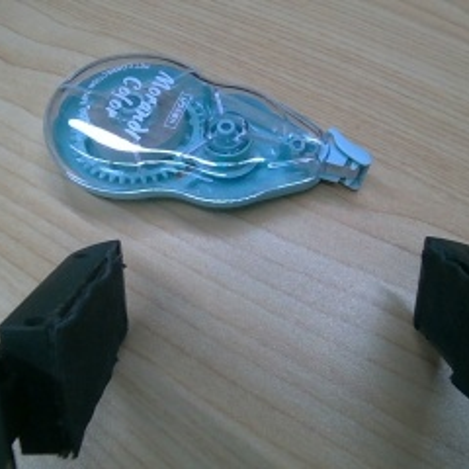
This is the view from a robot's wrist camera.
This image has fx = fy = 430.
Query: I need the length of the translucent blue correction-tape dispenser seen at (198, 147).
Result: 9.2 cm
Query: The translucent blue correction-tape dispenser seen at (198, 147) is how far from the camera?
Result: 11.7 cm
